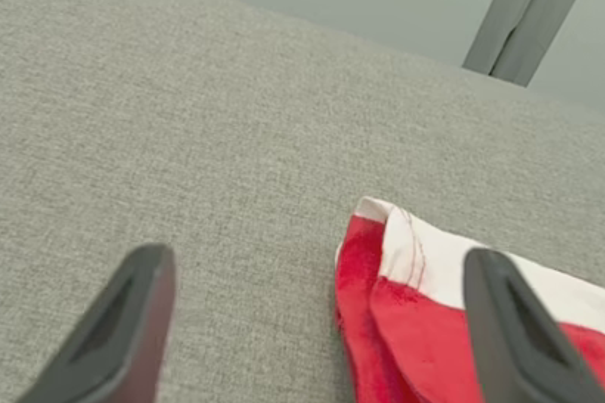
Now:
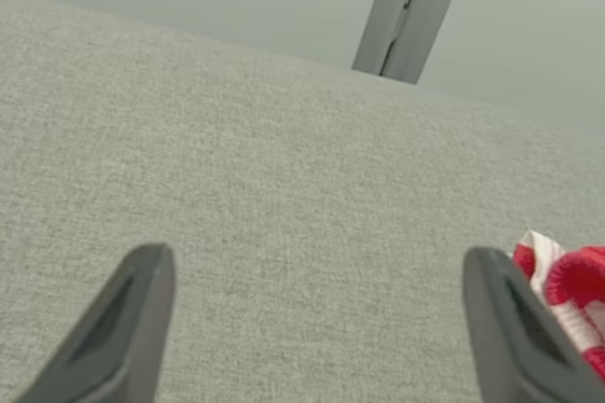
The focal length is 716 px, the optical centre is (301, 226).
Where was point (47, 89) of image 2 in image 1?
[202, 79]
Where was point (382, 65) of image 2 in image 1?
[493, 66]
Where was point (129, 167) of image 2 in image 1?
[286, 166]
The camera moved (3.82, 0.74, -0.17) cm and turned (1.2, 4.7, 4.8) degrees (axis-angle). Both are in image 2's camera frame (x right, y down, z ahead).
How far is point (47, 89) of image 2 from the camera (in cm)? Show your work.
In image 1: (202, 79)
Lens distortion: small
Without the rotation = (202, 79) rotated by (-1.2, -4.7, -4.8) degrees = (130, 104)
Shift in x = 130 - 47 = 83 px
Pixels from centre = 130 - 301 = -171 px
Depth = (focal length * move right - pixels from centre * move ahead) / shift = (716 * 3.82 - (-171) * (-0.17)) / 83 = (2735.12 - 29.07) / 83 = 2706.05 / 83 = 32.6 cm
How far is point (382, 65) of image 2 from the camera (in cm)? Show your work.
In image 1: (493, 66)
Lens distortion: small
Without the rotation = (493, 66) rotated by (-1.2, -4.7, -4.8) degrees = (418, 72)
Shift in x = 418 - 382 = 36 px
Pixels from centre = 418 - 301 = 117 px
Depth = (focal length * move right - pixels from centre * move ahead) / shift = (716 * 3.82 - 117 * (-0.17)) / 36 = (2735.12 - (-19.89)) / 36 = 2755.01 / 36 = 76.5 cm
